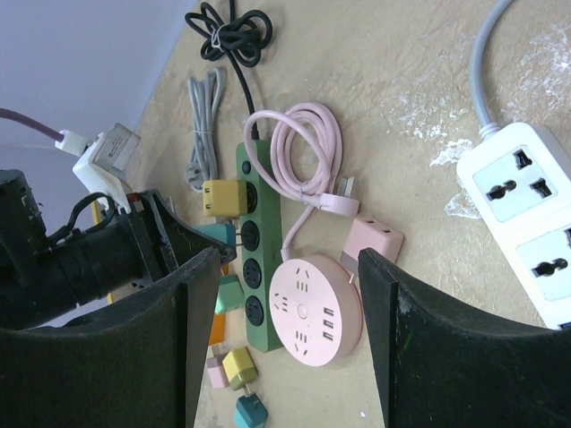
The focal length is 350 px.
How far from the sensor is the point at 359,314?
325 mm

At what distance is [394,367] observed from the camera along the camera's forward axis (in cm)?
9.8

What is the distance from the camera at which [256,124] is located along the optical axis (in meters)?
0.42

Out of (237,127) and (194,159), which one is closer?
(237,127)

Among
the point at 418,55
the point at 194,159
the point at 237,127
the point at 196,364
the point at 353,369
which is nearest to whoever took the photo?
the point at 196,364

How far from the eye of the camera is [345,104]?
330 millimetres

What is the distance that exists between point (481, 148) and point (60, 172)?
0.94 metres

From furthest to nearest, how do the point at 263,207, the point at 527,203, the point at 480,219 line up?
the point at 263,207 > the point at 480,219 > the point at 527,203

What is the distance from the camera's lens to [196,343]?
0.370 feet

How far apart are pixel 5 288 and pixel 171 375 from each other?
0.23 meters

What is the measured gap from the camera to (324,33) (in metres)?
0.34

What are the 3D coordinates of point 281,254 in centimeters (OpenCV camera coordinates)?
(-0.5, 4.8, 41.3)

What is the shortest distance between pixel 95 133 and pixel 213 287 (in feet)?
2.86

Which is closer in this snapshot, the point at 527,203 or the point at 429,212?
the point at 527,203

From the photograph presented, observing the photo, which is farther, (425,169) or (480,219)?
(425,169)

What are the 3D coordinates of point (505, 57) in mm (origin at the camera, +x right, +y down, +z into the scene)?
(142, -101, 224)

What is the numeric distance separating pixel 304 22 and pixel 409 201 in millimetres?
221

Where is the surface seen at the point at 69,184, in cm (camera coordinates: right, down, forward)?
(-52.8, -7.1, 86.2)

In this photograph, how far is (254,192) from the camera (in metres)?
0.40

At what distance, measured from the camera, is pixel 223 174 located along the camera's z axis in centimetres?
51.3

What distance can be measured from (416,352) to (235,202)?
331 mm

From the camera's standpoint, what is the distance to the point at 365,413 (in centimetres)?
33.4

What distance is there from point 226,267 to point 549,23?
43.9cm
